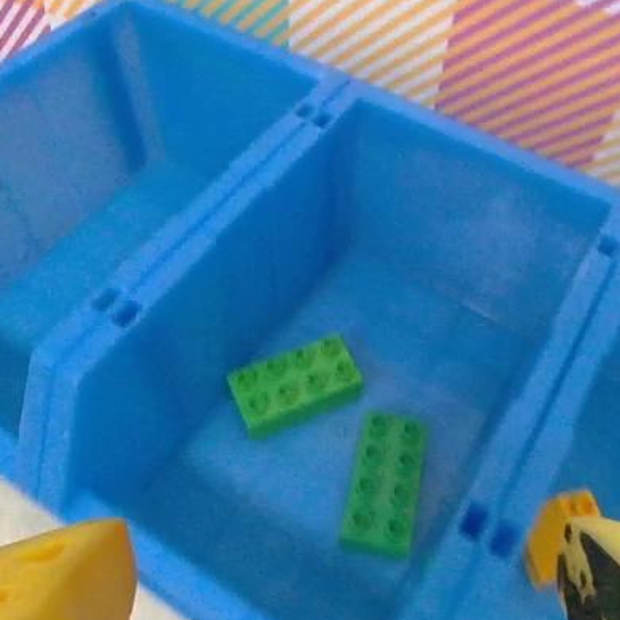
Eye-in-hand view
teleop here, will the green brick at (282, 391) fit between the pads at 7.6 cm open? Yes.
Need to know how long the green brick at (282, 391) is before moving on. Roughly 6.2 cm.
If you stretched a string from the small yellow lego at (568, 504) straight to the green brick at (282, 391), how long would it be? roughly 14.4 cm
